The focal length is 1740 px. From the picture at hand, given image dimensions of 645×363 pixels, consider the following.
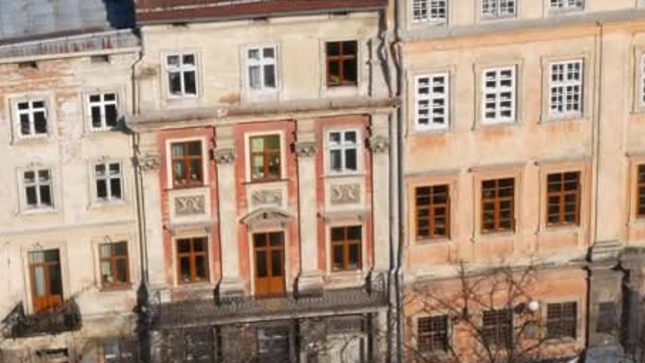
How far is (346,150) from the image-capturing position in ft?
222

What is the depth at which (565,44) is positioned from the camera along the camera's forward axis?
67.2 m

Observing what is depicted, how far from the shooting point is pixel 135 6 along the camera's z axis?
64.2m

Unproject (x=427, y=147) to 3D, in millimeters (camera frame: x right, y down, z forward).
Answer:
(4094, -1328, 67760)

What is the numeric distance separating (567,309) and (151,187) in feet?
58.6

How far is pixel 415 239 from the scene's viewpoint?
69.1 meters

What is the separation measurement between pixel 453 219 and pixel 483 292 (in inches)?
137

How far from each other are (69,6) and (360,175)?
13.0 m

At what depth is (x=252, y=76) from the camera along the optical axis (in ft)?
217

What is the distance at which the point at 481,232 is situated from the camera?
228ft

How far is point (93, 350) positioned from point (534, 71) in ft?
67.4

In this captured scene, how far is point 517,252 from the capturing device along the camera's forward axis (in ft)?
230

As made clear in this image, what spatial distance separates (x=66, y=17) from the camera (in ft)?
218

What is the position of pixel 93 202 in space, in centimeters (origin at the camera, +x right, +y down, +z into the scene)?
(-882, 82, 6736)

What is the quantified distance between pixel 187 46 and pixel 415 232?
11.9m

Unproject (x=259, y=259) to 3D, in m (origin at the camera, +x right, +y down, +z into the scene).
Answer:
(-2.46, 3.08, 68.66)

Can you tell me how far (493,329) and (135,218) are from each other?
1528 cm

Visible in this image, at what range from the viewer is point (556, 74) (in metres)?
67.7
